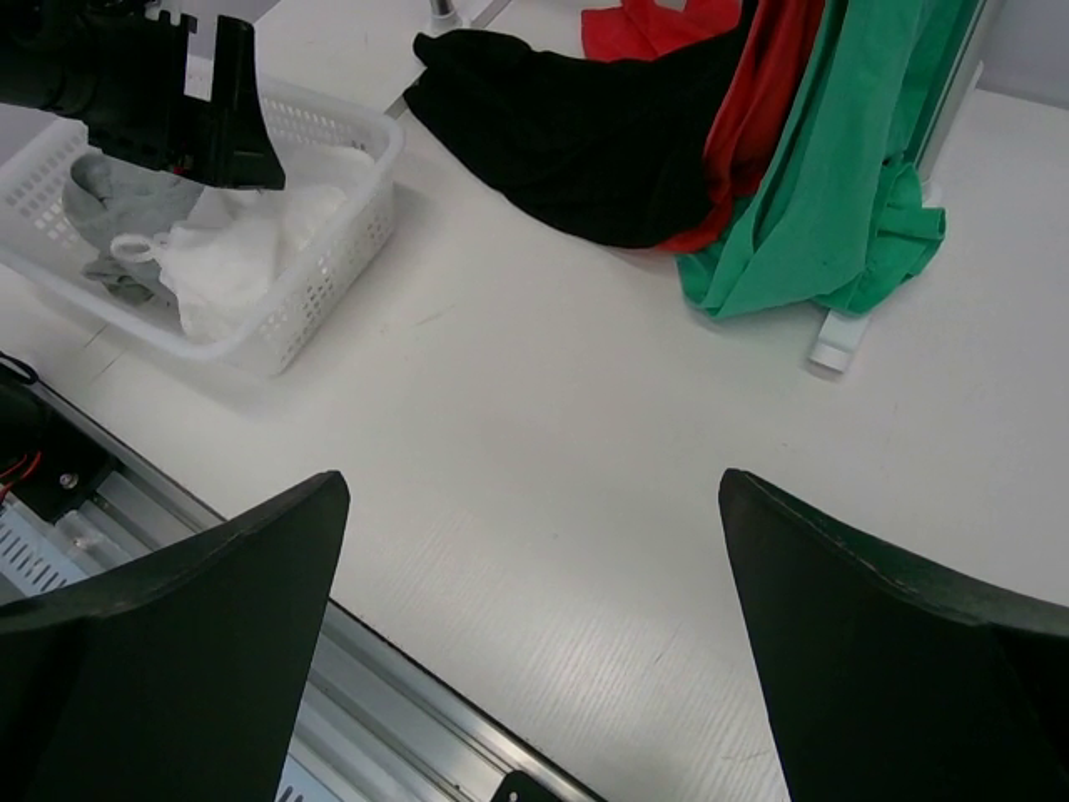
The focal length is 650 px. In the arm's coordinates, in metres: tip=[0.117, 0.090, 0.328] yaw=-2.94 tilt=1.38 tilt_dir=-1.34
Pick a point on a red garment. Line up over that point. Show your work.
Red garment: at (744, 137)
Going straight down, the gripper lands at: (596, 663)
Error right in the image ≈ 0.118 m
Error up in the image ≈ 0.307 m
Image right, in the arm's axes = (cos(yaw), sin(yaw)) = (cos(-2.94), sin(-2.94)) = (-0.980, -0.200)
Image up, in the arm's axes = (-sin(yaw), cos(yaw)) = (0.200, -0.980)
Move = error right × image right + error up × image up = 0.118 × (-0.980, -0.200) + 0.307 × (0.200, -0.980) = (-0.054, -0.324) m
New position = tip + move = (0.117, 0.090) + (-0.054, -0.324) = (0.063, -0.234) m
Distance to move = √((-0.054)² + (-0.324)²) = 0.328 m
Lined up already (within 0.02 m)? 0.328 ≥ 0.02, so no
